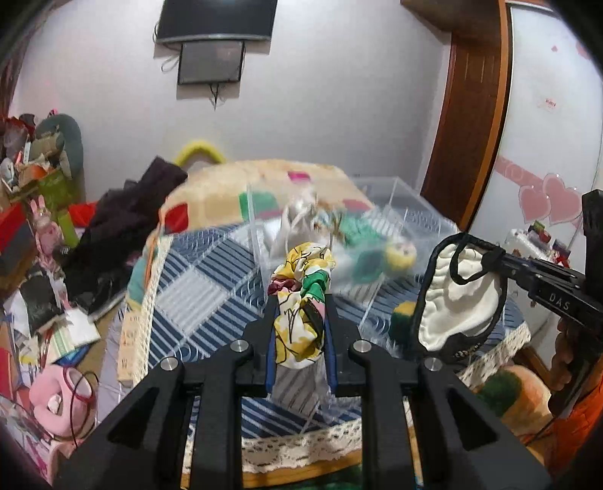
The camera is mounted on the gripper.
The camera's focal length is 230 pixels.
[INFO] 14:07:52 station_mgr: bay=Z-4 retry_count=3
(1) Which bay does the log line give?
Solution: The log line gives bay Z-4.
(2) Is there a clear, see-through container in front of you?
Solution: Yes, a clear container is sitting on the patterned cloth.
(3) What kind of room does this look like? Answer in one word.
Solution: Bedroom
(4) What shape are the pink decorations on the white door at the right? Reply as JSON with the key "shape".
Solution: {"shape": "heart"}
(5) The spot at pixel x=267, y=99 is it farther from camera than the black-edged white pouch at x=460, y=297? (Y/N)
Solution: Y.
